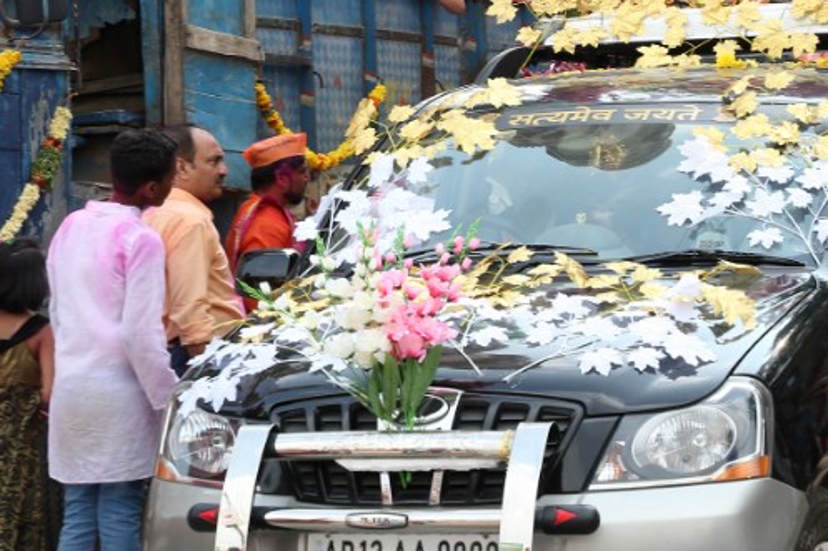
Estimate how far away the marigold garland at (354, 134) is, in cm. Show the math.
Endpoints: (307, 166), (389, 88)
Real size ≈ 38.4 cm
Apparent size = √((389 − 307)² + (166 − 88)²) = 113 px
Focal length ≈ 2170 px
Depth = focal length × real size ÷ apparent size = 2170 × 38.4 ÷ 113 = 737.4 cm
